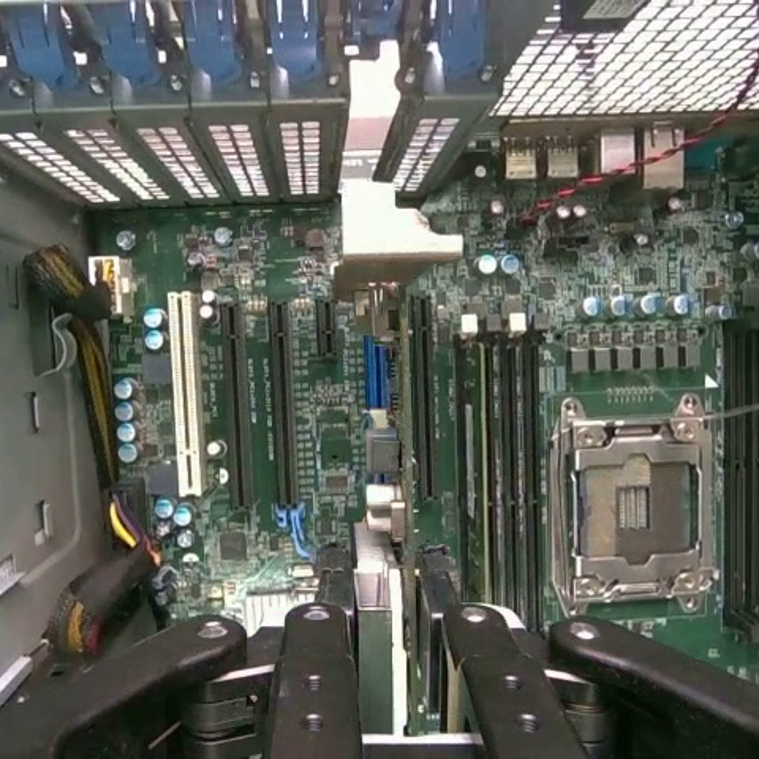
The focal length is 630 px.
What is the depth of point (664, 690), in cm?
8.8
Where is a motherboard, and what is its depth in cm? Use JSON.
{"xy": [539, 404], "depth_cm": 27.7}
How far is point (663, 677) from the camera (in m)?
0.089
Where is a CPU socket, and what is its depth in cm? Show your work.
Pixel: (630, 489)
Endpoints: (628, 418), (634, 600)
Size in pixels = √((634 − 628)² + (600 − 418)²) = 182 px
Real size ≈ 8.4 cm
Distance = focal length × real size / size in pixels = 630 × 8.4 / 182 = 29.1 cm
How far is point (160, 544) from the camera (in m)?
0.274
